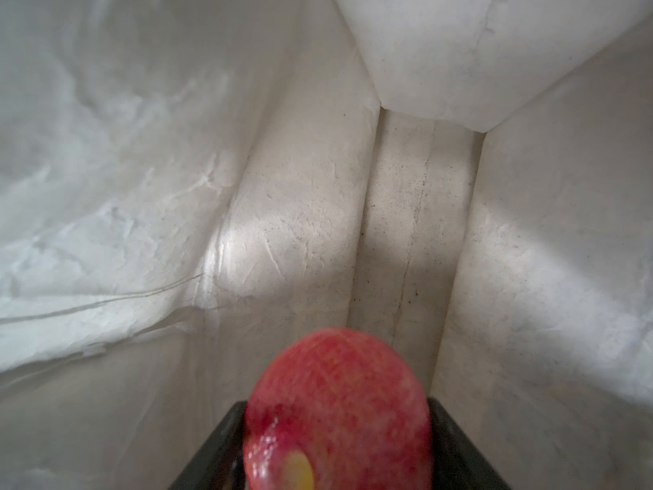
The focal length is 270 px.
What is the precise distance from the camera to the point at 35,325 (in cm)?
8.3

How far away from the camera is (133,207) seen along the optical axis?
7.1 cm

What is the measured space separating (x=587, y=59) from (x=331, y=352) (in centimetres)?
16.9

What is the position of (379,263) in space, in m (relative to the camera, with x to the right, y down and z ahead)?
(0.047, 0.016, 0.238)

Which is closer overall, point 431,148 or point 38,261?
point 38,261

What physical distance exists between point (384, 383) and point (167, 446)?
0.117 metres

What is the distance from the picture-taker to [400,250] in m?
0.233

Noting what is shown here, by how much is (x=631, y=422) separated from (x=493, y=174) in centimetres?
14.3

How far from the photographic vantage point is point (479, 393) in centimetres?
17.8

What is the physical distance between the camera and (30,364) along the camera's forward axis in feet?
0.319

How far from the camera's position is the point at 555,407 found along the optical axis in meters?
0.145

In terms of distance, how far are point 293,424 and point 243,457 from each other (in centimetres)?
2.0

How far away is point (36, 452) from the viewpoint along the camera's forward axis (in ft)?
0.303

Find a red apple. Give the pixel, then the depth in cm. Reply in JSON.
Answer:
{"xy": [336, 407], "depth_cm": 6.7}

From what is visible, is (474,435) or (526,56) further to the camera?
(474,435)

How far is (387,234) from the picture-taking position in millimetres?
235

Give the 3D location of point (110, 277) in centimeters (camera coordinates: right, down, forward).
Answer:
(-6.7, 1.0, 8.7)

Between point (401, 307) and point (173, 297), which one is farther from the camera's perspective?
point (401, 307)
